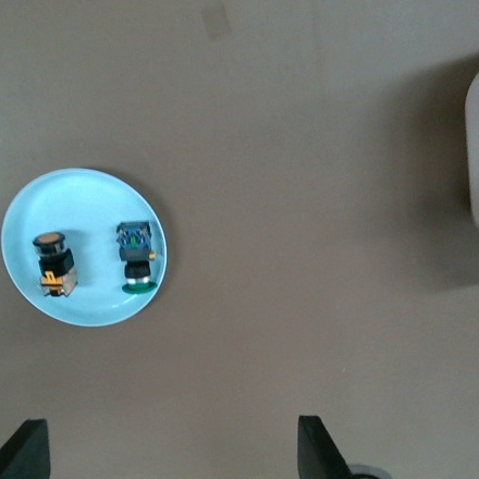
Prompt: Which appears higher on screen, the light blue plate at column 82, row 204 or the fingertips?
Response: The light blue plate at column 82, row 204 is higher in the picture.

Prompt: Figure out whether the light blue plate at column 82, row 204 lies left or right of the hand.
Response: The lateral correction needed for the light blue plate is to the left.

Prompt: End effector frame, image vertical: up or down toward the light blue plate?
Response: In my own camera frame, to point at the light blue plate I have to go up.

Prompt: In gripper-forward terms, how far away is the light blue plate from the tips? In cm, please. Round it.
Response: For the fingertips to be even with the light blue plate, the arm must advance 32 cm.

